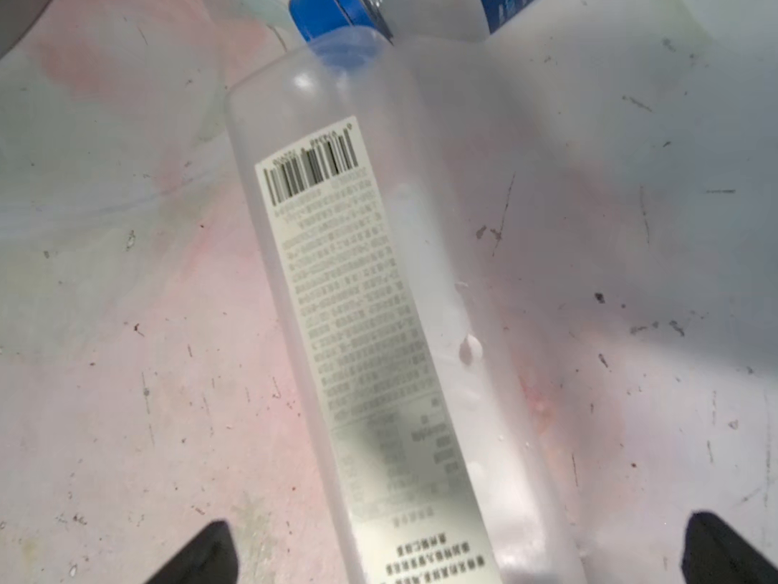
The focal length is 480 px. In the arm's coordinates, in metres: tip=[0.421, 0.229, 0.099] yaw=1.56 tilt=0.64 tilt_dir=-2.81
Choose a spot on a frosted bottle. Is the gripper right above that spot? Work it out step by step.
Frosted bottle: pixel (387, 337)
Going straight down, the gripper lands at: (472, 504)
Error right in the image ≈ -0.021 m
Error up in the image ≈ 0.037 m
Image right, in the arm's axes = (cos(yaw), sin(yaw)) = (cos(1.56), sin(1.56)) = (0.011, 1.000)
Image up, in the arm's axes = (-sin(yaw), cos(yaw)) = (-1.000, 0.011)
Move = error right × image right + error up × image up = -0.021 × (0.011, 1.000) + 0.037 × (-1.000, 0.011) = (-0.037, -0.021) m
New position = tip + move = (0.421, 0.229) + (-0.037, -0.021) = (0.384, 0.208) m
Distance to move = √((-0.037)² + (-0.021)²) = 0.043 m
Lined up (within 0.02 m)? 0.043 ≥ 0.02, so no
